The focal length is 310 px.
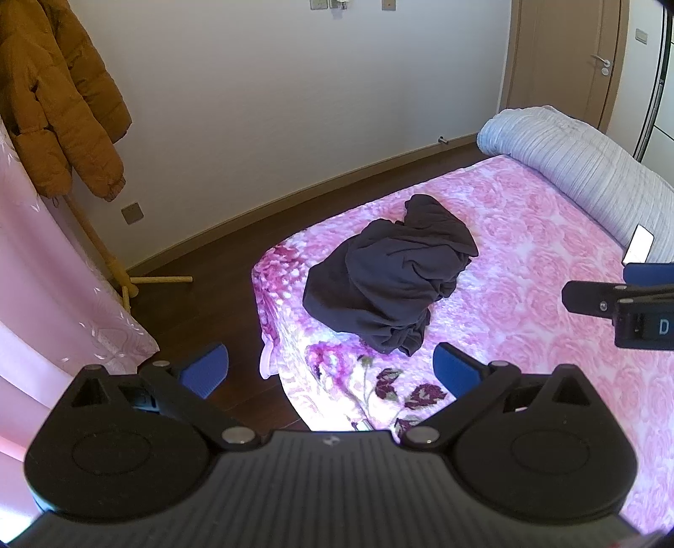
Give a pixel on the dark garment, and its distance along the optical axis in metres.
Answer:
(392, 287), 0.524 metres

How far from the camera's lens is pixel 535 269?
0.625 m

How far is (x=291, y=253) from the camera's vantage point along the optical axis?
2.077 feet

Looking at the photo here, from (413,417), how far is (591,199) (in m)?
0.851

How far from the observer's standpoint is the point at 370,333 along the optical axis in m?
0.477

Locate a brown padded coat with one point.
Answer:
(55, 106)

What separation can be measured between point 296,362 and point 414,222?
1.238ft

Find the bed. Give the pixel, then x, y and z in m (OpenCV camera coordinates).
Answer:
(527,304), at (0.395, 0.055, 0.570)

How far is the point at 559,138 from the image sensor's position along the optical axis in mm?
790

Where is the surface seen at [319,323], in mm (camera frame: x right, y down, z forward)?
(-32, 78, 530)

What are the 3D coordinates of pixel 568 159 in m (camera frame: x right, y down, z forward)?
(0.738, -0.376, 0.749)

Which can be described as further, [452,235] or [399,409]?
[452,235]

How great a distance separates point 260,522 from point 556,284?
76.2cm

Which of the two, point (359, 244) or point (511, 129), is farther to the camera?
point (511, 129)

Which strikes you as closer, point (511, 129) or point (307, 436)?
point (307, 436)

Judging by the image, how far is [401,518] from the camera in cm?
4.0

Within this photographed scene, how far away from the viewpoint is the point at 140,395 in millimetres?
80

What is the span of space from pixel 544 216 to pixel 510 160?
0.947ft

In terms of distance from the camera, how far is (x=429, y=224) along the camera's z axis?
64.2 centimetres

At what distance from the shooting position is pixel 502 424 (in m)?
0.060
